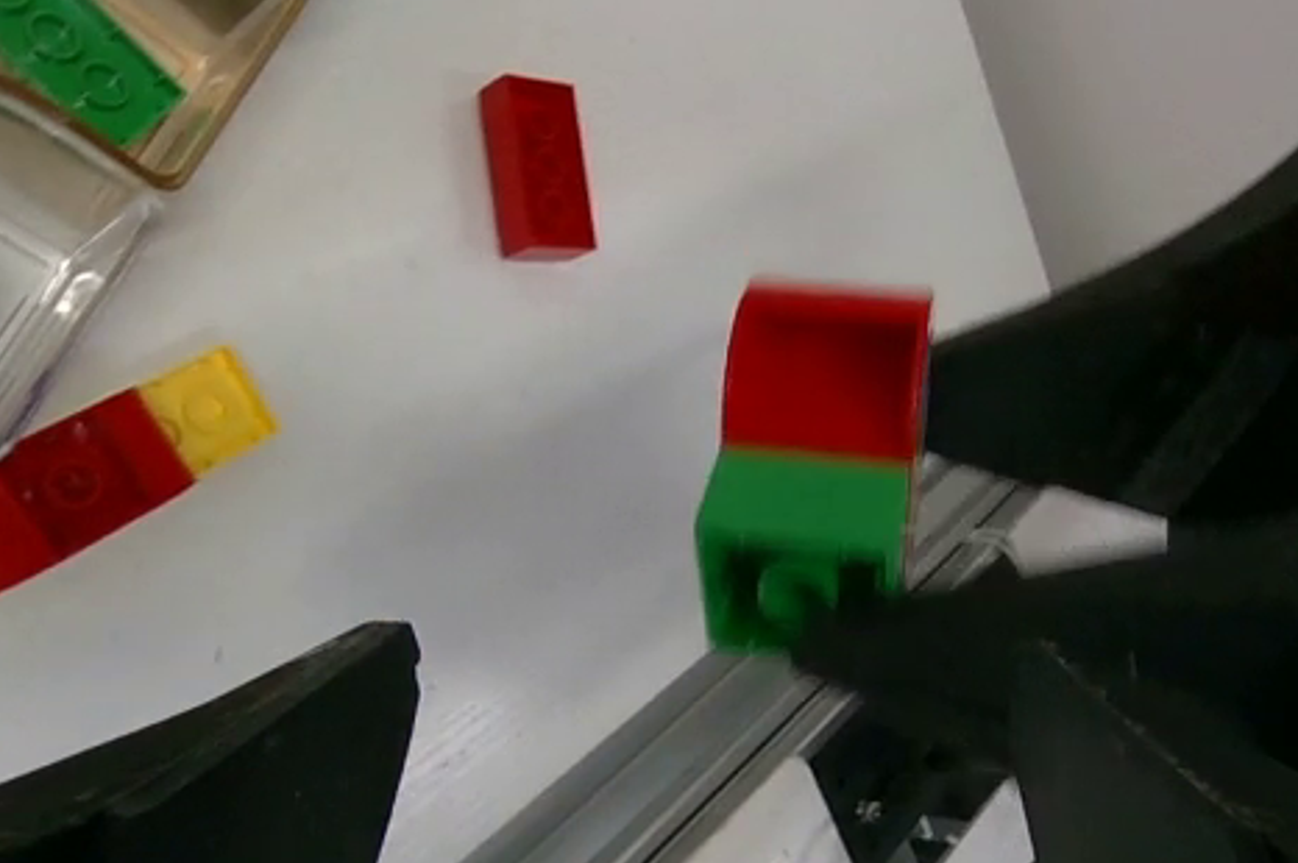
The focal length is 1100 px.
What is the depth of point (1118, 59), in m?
0.654
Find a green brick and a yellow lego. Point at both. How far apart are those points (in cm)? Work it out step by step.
Green brick: at (800, 530), depth ≈ 16.9 cm
Yellow lego: at (207, 405), depth ≈ 33.1 cm
Difference across the image ≈ 17.7 cm
Depth difference = 33.1 − 16.9 = 16.2 cm
Distance = √(difference across the image² + depth difference²) = √(17.7² + 16.2²) = 24.0 cm
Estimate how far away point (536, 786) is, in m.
0.416
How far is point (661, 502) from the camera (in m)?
0.466
